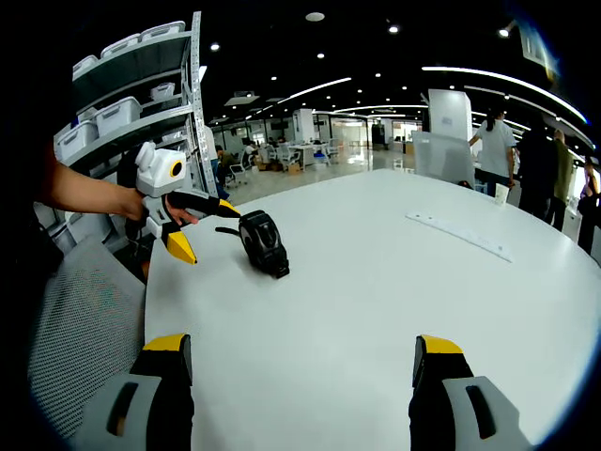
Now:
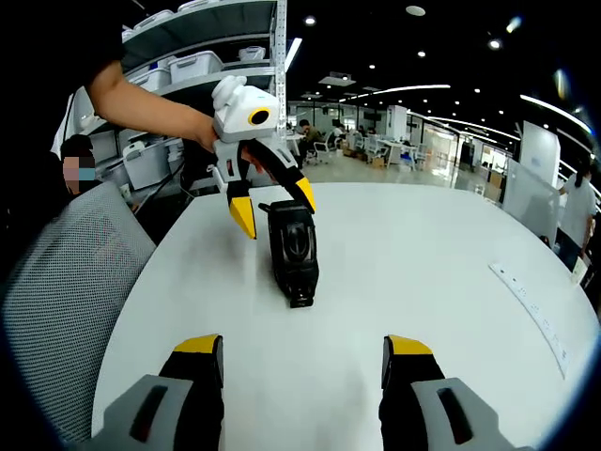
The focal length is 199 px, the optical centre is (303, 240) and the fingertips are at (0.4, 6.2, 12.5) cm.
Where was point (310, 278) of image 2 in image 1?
[281, 257]
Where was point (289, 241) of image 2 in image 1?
[264, 234]
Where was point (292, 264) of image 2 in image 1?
[268, 250]
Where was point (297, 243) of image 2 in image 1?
[269, 234]
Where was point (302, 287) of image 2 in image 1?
[279, 264]
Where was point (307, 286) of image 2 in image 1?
[281, 262]
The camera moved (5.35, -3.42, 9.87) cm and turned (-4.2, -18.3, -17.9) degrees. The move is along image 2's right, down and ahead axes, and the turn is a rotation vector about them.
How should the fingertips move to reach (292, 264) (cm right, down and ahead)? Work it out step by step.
Same point in image 1: (268, 250)
Lens distortion: small
Without the rotation = (268, 250) rotated by (4.2, 18.3, 17.9) degrees = (332, 234)
Shift in x = 332 - 292 = 40 px
Pixels from centre = 332 - 303 = 29 px
Depth = (focal length * move right - pixels from centre * move ahead) / shift = (199 * 5.35 - 29 * 9.87) / 40 = (1064.65 - 286.23) / 40 = 778.42 / 40 = 19.5 cm
Right of the camera = (x - centre x) * depth / focal length = (292 - 303) * 19.5 / 199 = -1.1 cm
Down from the camera = (y - centre y) * depth / focal length = (264 - 240) * 19.5 / 199 = 2.4 cm
From the fingertips = (right, down, depth) - fingertips = (-1.1, 2.4, 19.5) - (0.4, 6.2, 12.5) = (-1.5, -3.8, 7.0) cm
Would the fingertips close on that exact spot? no
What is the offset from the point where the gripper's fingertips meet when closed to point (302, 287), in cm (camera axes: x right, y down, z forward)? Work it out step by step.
Same point in image 1: (279, 264)
Lens distortion: small
Without the rotation = (279, 264) rotated by (4.2, 18.3, 17.9) degrees = (338, 251)
Shift in x = 338 - 302 = 36 px
Pixels from centre = 338 - 303 = 35 px
Depth = (focal length * move right - pixels from centre * move ahead) / shift = (199 * 5.35 - 35 * 9.87) / 36 = (1064.65 - 345.45) / 36 = 719.2 / 36 = 20.0 cm
Right of the camera ≈ 0.0 cm
Down from the camera ≈ 4.9 cm
From the fingertips = (right, down, depth) - fingertips = (0.0, 4.9, 20.0) - (0.4, 6.2, 12.5) = (-0.4, -1.3, 7.5) cm
Would the fingertips close on that exact spot? no
